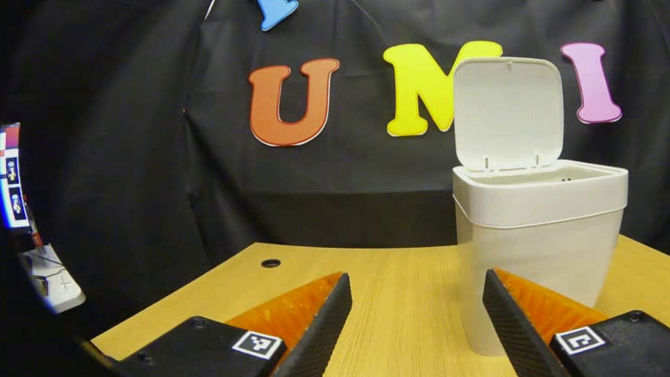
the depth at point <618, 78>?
410 mm.
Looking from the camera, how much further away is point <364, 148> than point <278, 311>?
615 mm.
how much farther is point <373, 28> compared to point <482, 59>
359 mm.
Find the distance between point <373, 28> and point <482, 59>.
492 mm.
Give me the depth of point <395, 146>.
705 mm.
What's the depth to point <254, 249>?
752 mm.
